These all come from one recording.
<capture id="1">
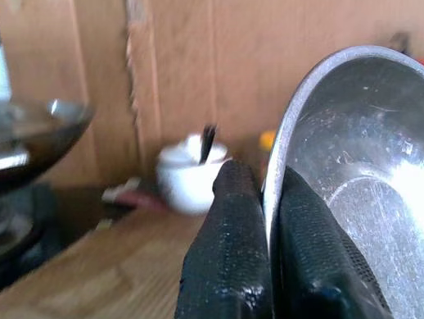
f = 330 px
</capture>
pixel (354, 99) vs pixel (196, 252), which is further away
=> pixel (354, 99)
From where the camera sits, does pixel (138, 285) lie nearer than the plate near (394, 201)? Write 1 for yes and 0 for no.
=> 0
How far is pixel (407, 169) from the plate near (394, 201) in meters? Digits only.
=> 0.019
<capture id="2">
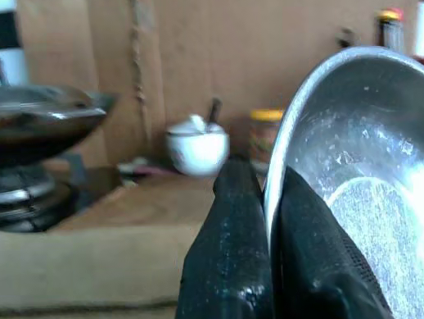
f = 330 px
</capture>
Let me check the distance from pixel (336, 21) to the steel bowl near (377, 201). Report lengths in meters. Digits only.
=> 0.556
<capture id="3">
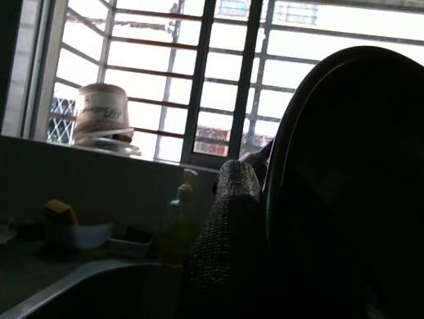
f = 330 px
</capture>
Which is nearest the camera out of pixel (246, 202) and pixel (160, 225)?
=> pixel (246, 202)
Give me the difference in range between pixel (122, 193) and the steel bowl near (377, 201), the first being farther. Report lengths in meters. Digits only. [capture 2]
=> 0.417
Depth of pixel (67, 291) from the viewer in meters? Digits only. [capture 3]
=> 0.551
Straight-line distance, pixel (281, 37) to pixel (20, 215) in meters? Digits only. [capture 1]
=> 0.461
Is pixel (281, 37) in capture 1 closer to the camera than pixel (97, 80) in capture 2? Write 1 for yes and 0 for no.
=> 1
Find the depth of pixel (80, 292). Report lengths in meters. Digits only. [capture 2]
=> 0.280
